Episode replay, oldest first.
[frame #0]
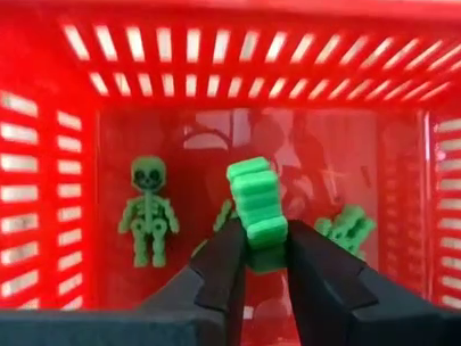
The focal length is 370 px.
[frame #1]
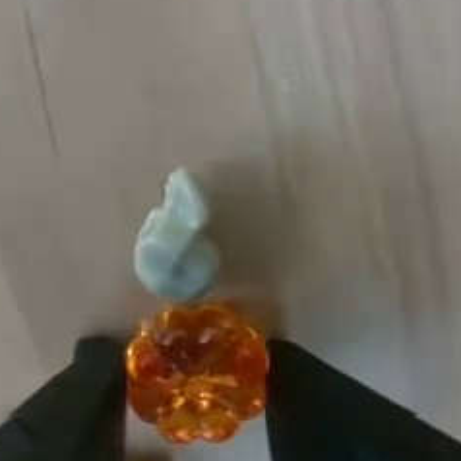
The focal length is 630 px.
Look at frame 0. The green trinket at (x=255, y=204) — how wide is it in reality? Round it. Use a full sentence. The width of the green trinket at (x=255, y=204) is 1 cm.
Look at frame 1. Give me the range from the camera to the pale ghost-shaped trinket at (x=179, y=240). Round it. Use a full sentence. The pale ghost-shaped trinket at (x=179, y=240) lies at roughly 9 cm from the camera.
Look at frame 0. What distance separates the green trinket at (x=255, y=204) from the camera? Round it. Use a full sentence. Seen from the camera, the green trinket at (x=255, y=204) lies at a depth of 9 cm.
